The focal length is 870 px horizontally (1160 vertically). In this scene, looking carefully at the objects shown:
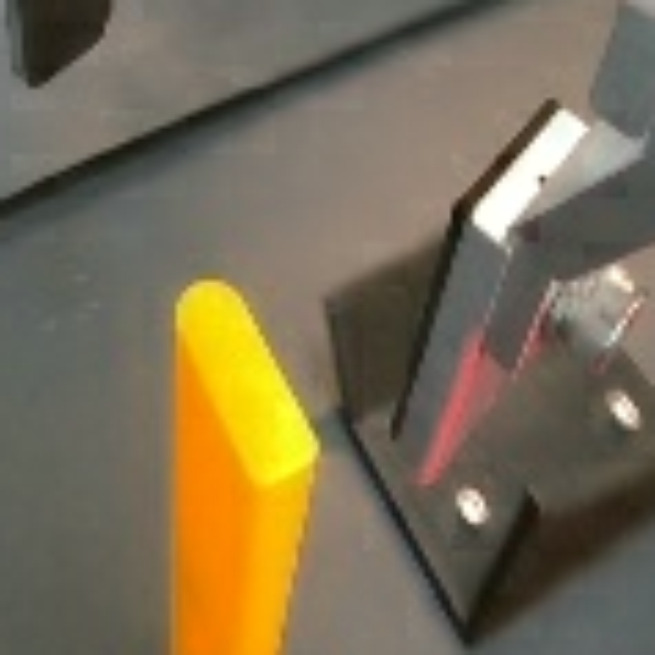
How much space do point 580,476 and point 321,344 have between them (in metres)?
0.125

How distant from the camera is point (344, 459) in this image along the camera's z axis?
0.347 meters

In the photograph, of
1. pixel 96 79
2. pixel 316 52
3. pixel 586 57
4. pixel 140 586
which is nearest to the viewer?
pixel 140 586

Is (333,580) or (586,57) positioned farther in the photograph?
(586,57)

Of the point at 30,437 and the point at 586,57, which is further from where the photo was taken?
the point at 586,57

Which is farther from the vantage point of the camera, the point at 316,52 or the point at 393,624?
the point at 316,52

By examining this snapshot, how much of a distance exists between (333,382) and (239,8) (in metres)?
0.155

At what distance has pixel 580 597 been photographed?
334 mm

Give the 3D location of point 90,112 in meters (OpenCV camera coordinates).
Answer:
(-0.110, -0.075, 0.394)

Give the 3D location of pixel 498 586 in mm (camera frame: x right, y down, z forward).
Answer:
(54, 63, 289)

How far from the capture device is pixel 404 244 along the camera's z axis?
0.409 metres

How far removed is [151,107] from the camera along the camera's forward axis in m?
0.408

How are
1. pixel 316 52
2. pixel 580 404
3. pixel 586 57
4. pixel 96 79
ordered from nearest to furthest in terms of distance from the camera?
1. pixel 580 404
2. pixel 96 79
3. pixel 316 52
4. pixel 586 57

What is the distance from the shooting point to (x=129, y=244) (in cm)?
38.5

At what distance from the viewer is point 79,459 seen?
32.8 cm

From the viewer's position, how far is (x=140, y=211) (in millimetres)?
396

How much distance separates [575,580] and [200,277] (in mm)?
177

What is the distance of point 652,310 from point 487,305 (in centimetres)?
32.6

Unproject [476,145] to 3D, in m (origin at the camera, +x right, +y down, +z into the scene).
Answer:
(0.071, -0.067, 0.447)

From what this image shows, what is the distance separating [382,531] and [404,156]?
15.9cm

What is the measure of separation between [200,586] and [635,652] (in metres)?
0.182

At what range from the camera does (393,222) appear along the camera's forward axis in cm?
41.5

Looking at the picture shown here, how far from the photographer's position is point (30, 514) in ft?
1.029
